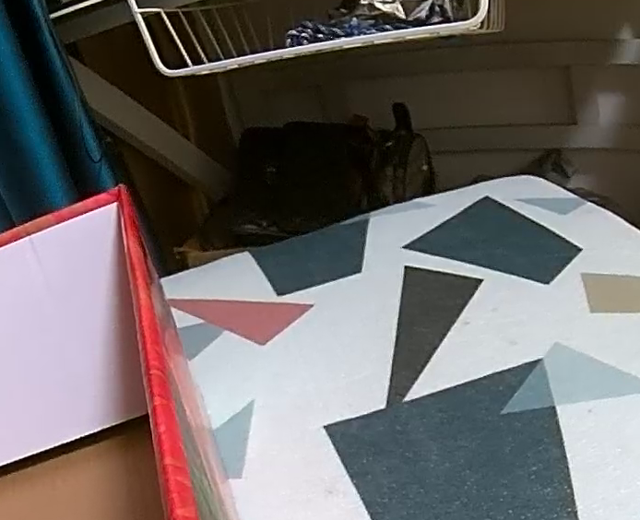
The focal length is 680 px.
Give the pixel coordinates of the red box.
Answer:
(192,518)

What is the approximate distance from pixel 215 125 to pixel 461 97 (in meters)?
0.403

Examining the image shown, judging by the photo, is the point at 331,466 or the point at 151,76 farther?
the point at 151,76

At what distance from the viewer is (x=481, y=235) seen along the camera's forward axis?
497mm

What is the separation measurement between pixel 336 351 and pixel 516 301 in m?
0.113

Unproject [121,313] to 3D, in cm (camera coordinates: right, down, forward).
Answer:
(-9.6, 2.4, 32.8)

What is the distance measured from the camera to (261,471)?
0.995 feet

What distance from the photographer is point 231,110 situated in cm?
120.7

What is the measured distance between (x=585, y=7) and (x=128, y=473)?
96.5cm

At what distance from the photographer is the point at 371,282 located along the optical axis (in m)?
0.460

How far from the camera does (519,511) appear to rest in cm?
25.1

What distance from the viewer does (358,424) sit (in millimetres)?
323

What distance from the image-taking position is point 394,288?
448 millimetres

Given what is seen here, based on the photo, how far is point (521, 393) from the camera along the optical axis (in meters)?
0.320

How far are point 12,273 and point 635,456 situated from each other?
296 mm

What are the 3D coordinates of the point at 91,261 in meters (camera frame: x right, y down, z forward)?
(-0.108, -0.002, 0.320)

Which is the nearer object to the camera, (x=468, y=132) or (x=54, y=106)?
(x=54, y=106)

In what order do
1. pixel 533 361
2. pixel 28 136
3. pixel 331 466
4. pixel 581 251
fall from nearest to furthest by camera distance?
pixel 331 466 → pixel 533 361 → pixel 581 251 → pixel 28 136
